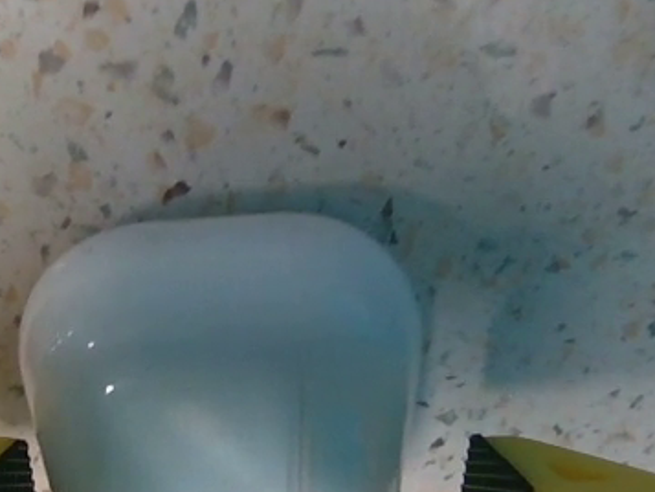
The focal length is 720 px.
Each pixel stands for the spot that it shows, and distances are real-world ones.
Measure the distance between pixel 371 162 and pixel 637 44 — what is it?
3.2 cm

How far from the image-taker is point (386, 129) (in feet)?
0.27

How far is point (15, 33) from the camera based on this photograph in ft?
0.22

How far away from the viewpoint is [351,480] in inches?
3.30

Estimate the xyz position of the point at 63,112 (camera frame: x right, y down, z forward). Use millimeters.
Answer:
(-28, -14, 74)

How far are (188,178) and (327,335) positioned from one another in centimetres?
2.4

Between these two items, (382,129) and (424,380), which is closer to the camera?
(382,129)

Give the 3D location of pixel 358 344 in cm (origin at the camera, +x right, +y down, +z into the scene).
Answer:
(0.3, 1.0, 7.4)

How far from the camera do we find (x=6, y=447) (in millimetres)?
83

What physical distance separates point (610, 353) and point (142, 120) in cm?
7.5

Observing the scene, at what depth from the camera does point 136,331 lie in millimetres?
70

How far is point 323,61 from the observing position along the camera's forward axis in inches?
3.00

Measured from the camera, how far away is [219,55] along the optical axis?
7.4 centimetres

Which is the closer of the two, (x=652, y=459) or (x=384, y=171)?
(x=384, y=171)

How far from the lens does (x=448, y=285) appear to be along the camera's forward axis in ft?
0.32

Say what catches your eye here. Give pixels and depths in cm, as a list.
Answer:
- closed white charging case (224, 408): 7.4 cm
